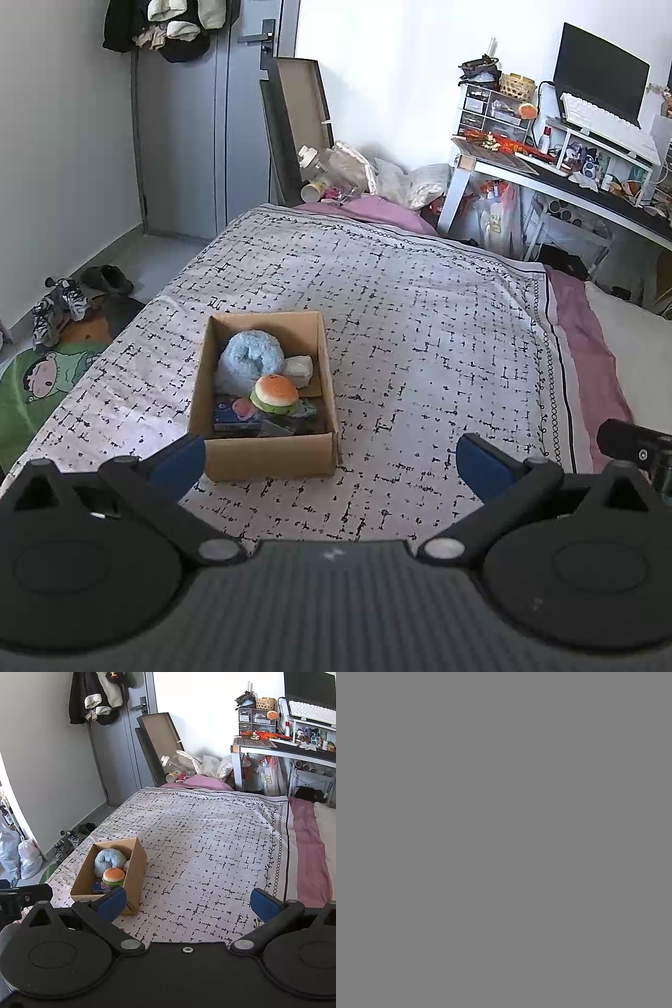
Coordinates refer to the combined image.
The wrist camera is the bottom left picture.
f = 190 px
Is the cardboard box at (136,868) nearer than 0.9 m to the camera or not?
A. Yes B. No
A. Yes
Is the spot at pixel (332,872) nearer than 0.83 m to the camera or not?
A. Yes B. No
A. Yes
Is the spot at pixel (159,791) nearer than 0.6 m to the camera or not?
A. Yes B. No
B. No
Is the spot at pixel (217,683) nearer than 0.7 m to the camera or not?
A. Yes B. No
B. No
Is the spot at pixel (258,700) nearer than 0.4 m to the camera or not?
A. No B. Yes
A. No
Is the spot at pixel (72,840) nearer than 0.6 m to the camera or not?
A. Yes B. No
B. No
